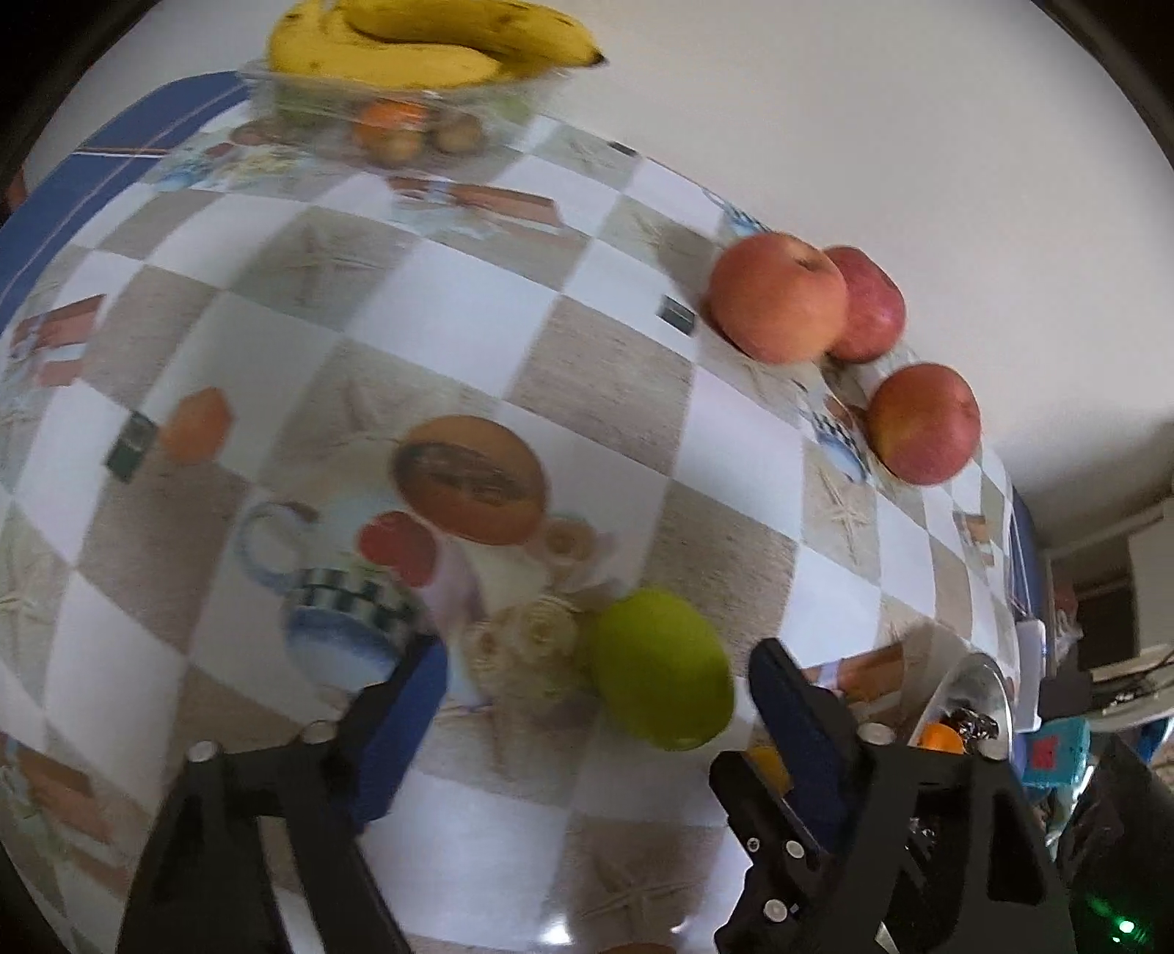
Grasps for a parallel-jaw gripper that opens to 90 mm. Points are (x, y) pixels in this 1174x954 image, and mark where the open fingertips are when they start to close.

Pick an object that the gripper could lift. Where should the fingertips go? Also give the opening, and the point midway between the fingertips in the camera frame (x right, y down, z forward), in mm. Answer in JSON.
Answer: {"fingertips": [[534, 703], [732, 633]], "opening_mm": 73, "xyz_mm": [16, 47, 136]}

